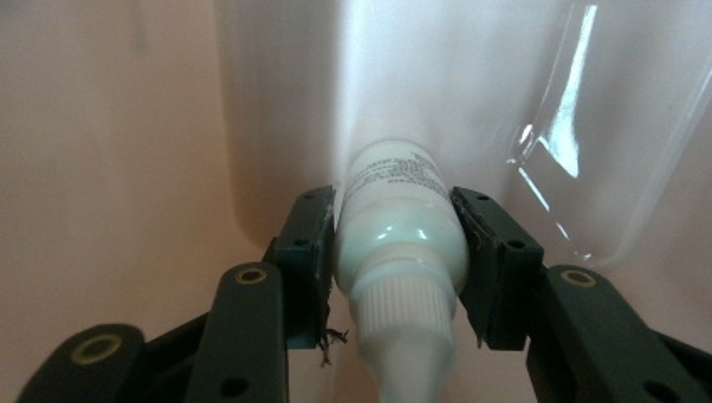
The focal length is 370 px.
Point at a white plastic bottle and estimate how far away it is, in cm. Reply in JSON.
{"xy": [402, 245], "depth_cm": 7.1}
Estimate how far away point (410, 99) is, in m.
0.112
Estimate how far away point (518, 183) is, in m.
0.122
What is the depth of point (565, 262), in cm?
13.3
